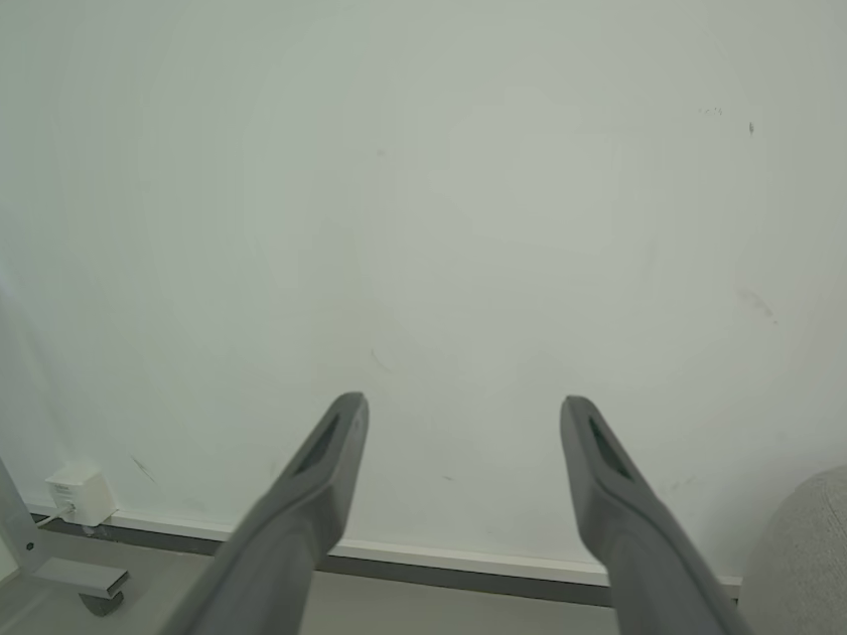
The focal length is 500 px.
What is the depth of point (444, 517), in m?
0.652
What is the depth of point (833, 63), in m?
0.385
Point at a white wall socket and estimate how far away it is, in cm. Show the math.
Pixel: (76, 486)
Edges: (67, 465), (95, 525)
Size in the image = √((95 − 67)² + (525 − 465)²) = 66 px
Real size ≈ 10.5 cm
Distance = focal length × real size / size in the image = 500 × 10.5 / 66 = 79.5 cm
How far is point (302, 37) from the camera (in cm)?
46.0
